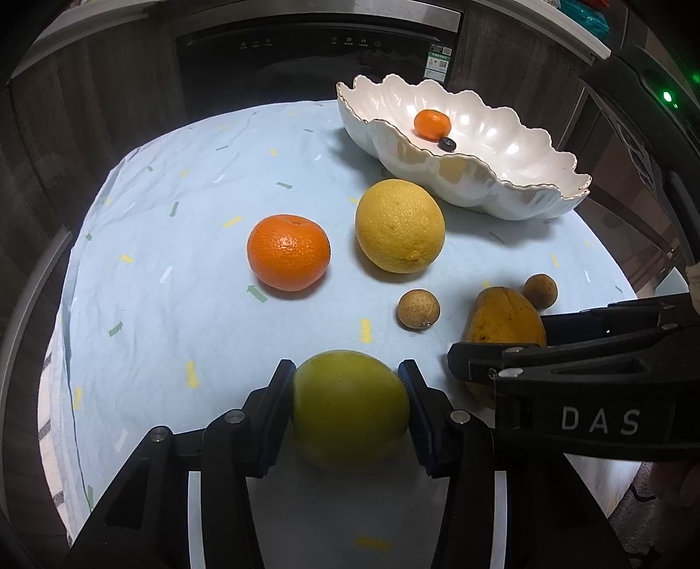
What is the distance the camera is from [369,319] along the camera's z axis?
15.0 cm

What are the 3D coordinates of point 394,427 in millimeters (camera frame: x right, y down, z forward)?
(16, 44, 82)

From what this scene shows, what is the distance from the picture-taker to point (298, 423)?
82mm

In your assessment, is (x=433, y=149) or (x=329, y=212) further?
(x=433, y=149)

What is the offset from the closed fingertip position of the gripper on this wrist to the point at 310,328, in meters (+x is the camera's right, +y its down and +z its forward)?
(-0.019, -0.018, 0.013)

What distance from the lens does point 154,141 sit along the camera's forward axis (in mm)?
264

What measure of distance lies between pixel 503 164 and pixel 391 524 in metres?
0.38

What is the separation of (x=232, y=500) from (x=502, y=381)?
74mm

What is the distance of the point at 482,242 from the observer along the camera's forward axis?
194mm

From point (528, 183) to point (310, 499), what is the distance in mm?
360

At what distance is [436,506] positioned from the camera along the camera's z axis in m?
0.09

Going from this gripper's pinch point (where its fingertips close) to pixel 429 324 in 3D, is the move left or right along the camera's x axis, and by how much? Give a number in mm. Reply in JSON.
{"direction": "right", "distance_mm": 46}

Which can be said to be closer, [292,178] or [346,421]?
[346,421]

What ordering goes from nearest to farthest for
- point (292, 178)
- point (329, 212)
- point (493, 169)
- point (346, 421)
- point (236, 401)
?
point (346, 421) < point (236, 401) < point (329, 212) < point (292, 178) < point (493, 169)

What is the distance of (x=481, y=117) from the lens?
0.934ft

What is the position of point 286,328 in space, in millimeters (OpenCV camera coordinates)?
(-32, 17, 142)

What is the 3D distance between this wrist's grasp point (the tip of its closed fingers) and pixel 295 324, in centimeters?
3.6

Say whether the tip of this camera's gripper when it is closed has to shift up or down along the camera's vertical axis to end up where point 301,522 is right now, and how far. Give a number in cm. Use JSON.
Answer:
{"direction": "down", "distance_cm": 6.6}

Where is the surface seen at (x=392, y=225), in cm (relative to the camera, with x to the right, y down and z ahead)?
(2.4, -3.7, 13.4)

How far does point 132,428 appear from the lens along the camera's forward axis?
97mm

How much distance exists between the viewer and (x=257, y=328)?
140 millimetres

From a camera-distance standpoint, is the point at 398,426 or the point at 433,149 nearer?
the point at 398,426

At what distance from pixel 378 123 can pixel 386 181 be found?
0.159 ft

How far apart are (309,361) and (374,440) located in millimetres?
37

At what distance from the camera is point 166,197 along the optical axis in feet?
0.64

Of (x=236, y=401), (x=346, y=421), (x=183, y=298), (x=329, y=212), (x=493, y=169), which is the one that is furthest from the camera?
(x=493, y=169)
